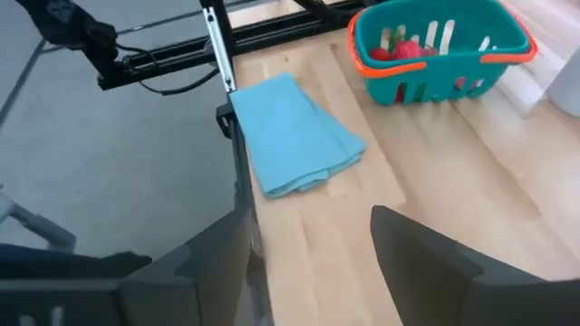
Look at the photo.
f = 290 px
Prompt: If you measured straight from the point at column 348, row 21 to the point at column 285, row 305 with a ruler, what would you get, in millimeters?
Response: 548 millimeters

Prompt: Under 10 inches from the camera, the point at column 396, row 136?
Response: no

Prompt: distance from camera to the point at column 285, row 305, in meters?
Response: 0.334 meters

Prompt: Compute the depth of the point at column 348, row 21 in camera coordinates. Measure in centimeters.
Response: 60.7 centimeters

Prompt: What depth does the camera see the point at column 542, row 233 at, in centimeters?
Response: 33.6 centimeters

